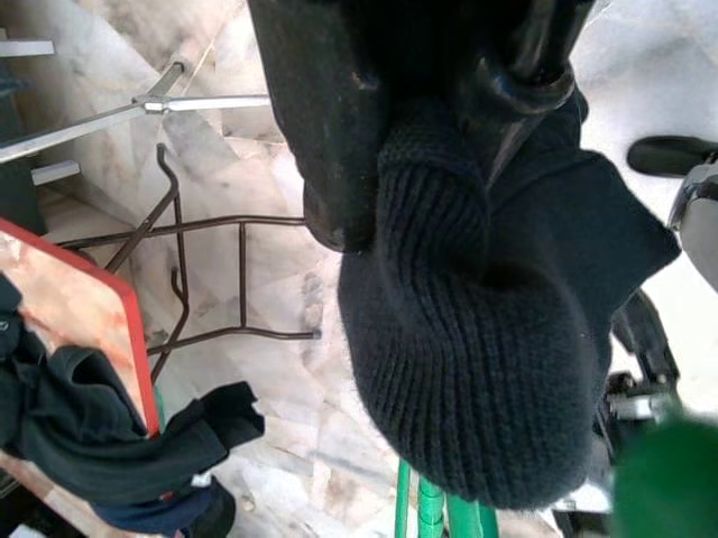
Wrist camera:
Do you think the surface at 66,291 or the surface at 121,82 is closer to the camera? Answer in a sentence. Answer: Of the surface at 66,291 and the surface at 121,82, the one in front from the camera's view is the surface at 66,291.
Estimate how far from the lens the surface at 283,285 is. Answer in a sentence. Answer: Relative to the camera, the surface at 283,285 sits at a depth of 1.301 m.
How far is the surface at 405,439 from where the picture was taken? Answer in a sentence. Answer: The camera depth at the surface at 405,439 is 0.062 m.
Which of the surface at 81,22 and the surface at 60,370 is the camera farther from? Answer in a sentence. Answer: Out of the surface at 81,22 and the surface at 60,370, the one further from the camera is the surface at 81,22.
